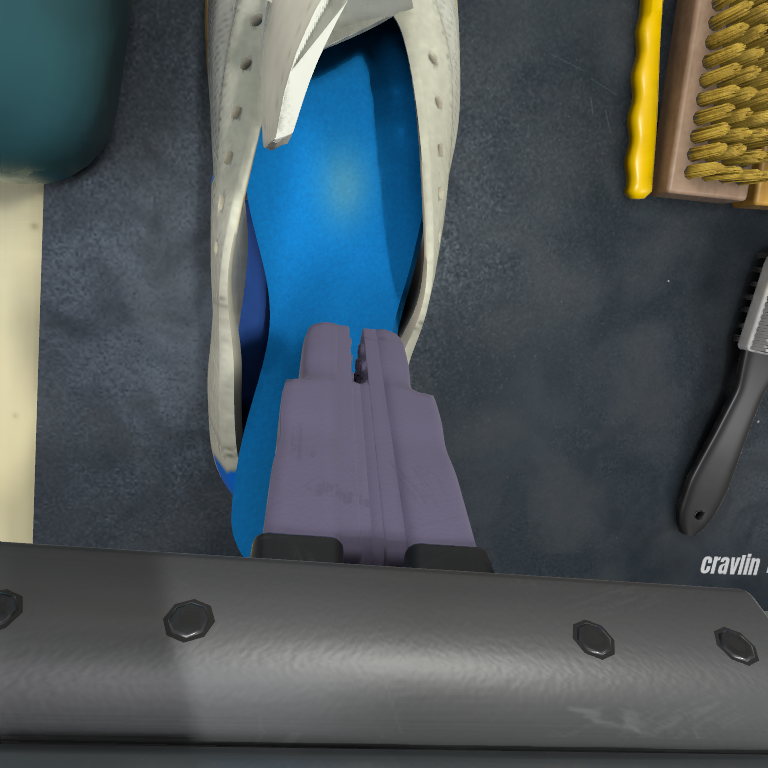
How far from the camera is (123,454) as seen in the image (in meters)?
0.269

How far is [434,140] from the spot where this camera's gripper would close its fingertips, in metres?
0.090

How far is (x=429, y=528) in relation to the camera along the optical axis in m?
0.088

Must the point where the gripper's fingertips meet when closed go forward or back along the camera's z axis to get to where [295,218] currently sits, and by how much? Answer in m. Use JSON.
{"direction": "forward", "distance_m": 0.089}

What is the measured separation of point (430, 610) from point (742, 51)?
0.290m

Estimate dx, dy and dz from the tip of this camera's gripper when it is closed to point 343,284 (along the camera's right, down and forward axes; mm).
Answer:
(-6, -36, 74)

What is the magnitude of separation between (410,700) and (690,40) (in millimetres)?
309

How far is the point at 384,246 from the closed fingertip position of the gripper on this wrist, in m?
0.091

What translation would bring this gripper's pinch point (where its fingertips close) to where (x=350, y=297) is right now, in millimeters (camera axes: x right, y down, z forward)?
(-3, -30, 70)

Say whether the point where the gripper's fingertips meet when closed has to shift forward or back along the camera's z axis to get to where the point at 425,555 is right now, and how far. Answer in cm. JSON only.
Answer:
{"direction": "back", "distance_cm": 7.2}

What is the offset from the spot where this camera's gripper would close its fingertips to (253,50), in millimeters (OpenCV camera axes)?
(-32, -102, 29)

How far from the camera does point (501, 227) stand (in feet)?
0.917

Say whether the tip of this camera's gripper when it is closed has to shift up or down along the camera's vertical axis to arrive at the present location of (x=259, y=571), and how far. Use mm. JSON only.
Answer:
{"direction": "down", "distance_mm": 24}

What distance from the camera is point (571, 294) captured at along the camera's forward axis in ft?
0.961

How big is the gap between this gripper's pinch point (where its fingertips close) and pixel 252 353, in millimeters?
115

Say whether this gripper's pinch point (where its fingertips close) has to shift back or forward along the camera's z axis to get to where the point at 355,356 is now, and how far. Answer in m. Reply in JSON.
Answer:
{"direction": "forward", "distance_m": 0.053}

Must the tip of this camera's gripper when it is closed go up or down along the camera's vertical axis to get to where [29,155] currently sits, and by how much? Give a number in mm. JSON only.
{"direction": "up", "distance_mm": 67}

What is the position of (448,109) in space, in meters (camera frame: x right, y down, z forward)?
(0.022, -0.095, 0.201)

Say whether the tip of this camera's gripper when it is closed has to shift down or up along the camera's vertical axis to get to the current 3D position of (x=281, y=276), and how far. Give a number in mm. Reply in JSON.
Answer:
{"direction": "up", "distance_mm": 42}

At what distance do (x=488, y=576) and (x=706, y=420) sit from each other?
11.94 inches
